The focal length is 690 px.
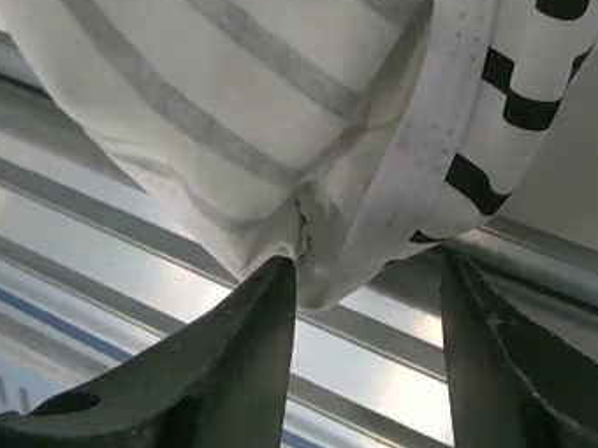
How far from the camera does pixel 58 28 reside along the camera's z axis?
0.132m

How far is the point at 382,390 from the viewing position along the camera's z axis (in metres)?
0.177

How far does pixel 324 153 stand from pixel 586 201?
0.050m

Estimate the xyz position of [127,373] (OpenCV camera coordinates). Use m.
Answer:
(-0.021, 0.018, 0.090)

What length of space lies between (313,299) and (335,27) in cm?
6.0

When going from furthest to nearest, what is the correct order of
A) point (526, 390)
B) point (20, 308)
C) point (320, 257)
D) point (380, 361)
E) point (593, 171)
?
1. point (20, 308)
2. point (380, 361)
3. point (320, 257)
4. point (593, 171)
5. point (526, 390)

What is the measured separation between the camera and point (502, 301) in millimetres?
113

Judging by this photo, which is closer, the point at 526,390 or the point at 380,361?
the point at 526,390

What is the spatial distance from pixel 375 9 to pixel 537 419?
0.241 feet

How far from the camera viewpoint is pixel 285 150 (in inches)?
4.90

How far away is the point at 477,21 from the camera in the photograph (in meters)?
0.107

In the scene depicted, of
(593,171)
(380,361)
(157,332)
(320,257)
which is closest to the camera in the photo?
(593,171)

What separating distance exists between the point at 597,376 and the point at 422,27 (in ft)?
0.213

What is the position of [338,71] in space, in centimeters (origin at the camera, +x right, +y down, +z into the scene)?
(0.7, -2.6, 11.8)

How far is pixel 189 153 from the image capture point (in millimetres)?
130

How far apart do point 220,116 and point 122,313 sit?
4.23 inches

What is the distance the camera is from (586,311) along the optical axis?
142 mm

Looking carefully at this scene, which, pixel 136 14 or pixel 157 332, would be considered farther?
pixel 157 332

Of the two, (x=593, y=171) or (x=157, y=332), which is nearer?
(x=593, y=171)

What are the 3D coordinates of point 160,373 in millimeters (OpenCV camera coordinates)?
(-17, 18, 88)

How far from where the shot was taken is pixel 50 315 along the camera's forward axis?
231 millimetres

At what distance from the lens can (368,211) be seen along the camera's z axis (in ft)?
0.408

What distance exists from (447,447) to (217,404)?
113 mm
